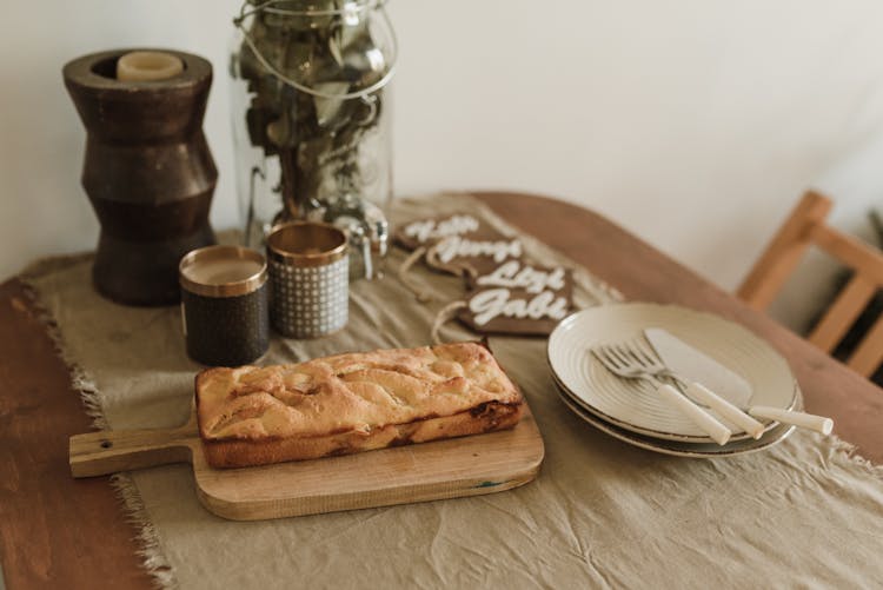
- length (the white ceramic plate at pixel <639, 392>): 223 millimetres
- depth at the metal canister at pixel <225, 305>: 1107 millimetres
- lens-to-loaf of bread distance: 1031 millimetres
